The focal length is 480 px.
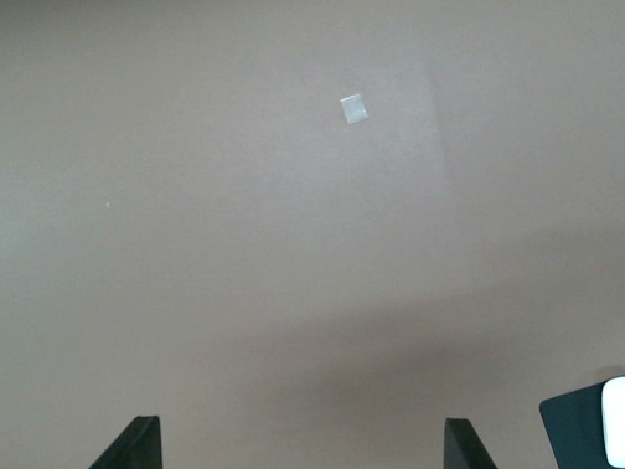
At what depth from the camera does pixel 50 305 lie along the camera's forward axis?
24.74 inches

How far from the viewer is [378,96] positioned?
565 mm

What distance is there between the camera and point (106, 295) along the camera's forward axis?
0.62 meters

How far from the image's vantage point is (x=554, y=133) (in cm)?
54.5

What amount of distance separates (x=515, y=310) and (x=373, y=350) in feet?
0.58

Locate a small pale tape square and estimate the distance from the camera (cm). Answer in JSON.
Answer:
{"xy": [355, 107], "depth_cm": 56.9}

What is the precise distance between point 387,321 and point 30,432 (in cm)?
49.5

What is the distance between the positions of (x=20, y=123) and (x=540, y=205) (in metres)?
0.64

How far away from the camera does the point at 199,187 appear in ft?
1.96

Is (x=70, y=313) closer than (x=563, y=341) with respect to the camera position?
No

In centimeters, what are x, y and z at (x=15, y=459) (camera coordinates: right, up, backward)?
(-39.7, -30.1, -64.7)

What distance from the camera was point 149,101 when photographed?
597 millimetres

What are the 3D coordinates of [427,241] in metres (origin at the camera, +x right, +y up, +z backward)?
(0.137, -0.008, -0.569)

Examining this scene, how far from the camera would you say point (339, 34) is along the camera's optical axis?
22.28 inches

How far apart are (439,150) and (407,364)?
26.0 centimetres

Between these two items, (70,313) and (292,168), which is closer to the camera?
(292,168)

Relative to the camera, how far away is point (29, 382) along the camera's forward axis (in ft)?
2.09
